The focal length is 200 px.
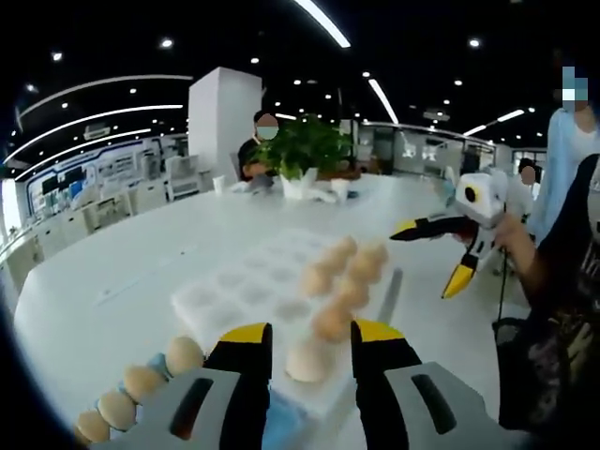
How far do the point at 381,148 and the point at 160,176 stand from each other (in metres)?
5.54

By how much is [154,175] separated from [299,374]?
3.49 metres

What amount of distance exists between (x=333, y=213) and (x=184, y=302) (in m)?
0.51

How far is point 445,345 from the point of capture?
172mm

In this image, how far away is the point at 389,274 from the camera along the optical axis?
0.27m

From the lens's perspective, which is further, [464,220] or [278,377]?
[464,220]

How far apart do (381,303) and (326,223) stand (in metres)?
0.35

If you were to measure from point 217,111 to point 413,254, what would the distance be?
10.929 feet

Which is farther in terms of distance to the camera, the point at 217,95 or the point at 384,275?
the point at 217,95

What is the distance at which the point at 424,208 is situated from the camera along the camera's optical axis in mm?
719

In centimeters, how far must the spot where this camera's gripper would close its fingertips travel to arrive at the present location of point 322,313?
7.5

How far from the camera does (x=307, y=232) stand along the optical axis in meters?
0.41

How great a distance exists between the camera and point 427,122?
4.45 meters

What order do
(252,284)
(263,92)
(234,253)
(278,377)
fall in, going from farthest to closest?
(263,92) → (234,253) → (252,284) → (278,377)

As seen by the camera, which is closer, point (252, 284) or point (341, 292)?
point (341, 292)

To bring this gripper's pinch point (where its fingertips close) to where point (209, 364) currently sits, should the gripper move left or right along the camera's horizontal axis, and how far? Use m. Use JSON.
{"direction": "left", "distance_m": 0.041}

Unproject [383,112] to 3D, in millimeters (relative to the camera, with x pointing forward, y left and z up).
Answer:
(4921, -2317, 3520)

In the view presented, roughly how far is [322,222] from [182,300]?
42.0 centimetres

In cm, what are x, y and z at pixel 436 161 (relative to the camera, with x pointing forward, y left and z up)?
(467.6, -378.3, 199.5)

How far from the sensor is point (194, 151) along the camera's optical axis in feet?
9.98

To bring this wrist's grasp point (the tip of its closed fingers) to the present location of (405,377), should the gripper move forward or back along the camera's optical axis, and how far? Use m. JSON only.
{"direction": "back", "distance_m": 0.076}

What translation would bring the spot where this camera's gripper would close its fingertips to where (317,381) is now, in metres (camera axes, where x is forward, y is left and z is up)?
(0.004, -0.011, -0.072)

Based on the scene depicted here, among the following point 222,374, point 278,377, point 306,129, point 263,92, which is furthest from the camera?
point 263,92

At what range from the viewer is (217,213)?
0.65m

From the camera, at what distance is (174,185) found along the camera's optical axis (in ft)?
7.27

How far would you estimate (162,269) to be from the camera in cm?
32.0

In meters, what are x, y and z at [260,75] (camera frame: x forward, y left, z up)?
(2.950, 0.914, 3.021)
